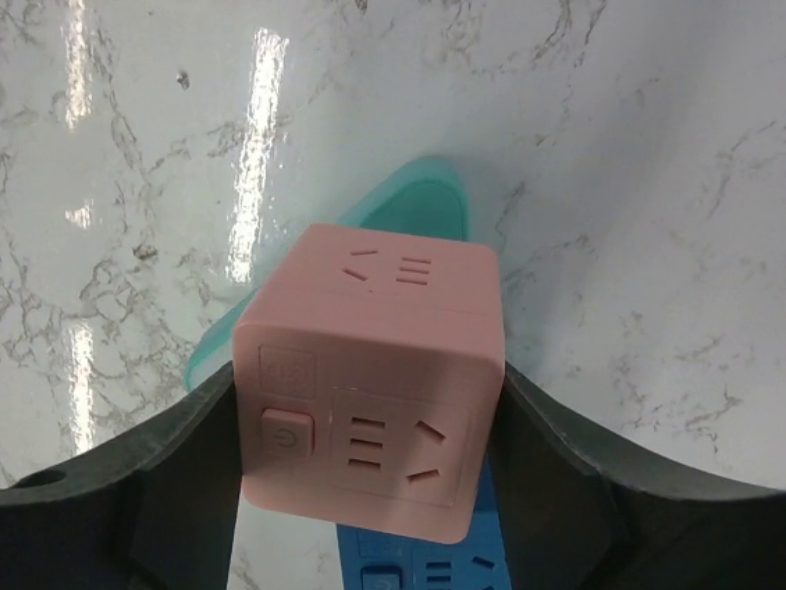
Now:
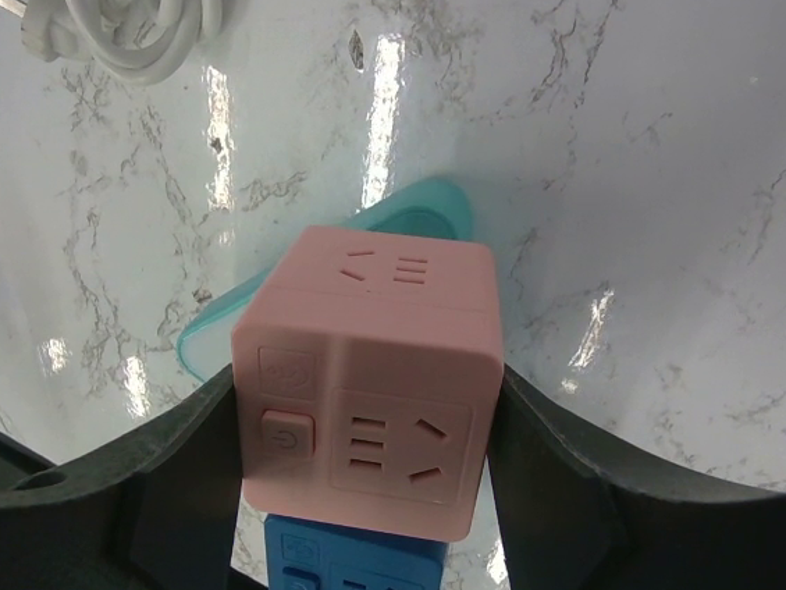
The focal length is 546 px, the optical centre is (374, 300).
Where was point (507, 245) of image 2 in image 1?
[495, 198]
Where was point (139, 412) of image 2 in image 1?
[45, 393]
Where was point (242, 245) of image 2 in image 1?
[203, 195]
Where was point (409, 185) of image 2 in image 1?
[404, 139]
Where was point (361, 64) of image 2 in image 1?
[364, 5]
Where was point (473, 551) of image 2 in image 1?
hidden
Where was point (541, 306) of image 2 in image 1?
[522, 259]
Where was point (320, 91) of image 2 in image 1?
[315, 30]
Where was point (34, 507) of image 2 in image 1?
on the gripper
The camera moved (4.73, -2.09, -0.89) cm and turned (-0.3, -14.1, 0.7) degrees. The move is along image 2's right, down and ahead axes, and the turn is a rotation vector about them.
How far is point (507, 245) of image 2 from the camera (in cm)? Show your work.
Same point in image 1: (495, 198)
Lens distortion: small
Without the rotation = (495, 198) rotated by (0.3, 14.1, -0.7) degrees = (646, 183)
Disparity in x = 646 − 507 = 139 px
Pixels from centre = 646 − 374 = 272 px
Depth = (focal length × move right − pixels from centre × move ahead) / disparity = (546 × 4.73 − 272 × (-0.89)) / 139 = (2582.58 − (-242.08)) / 139 = 2824.66 / 139 = 20.3 cm
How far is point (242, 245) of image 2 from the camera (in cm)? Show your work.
Same point in image 1: (203, 195)
Lens distortion: small
Without the rotation = (203, 195) rotated by (0.3, 14.1, -0.7) degrees = (341, 198)
Disparity in x = 341 − 242 = 99 px
Pixels from centre = 341 − 374 = -33 px
Depth = (focal length × move right − pixels from centre × move ahead) / disparity = (546 × 4.73 − (-33) × (-0.89)) / 99 = (2582.58 − 29.37) / 99 = 2553.21 / 99 = 25.8 cm
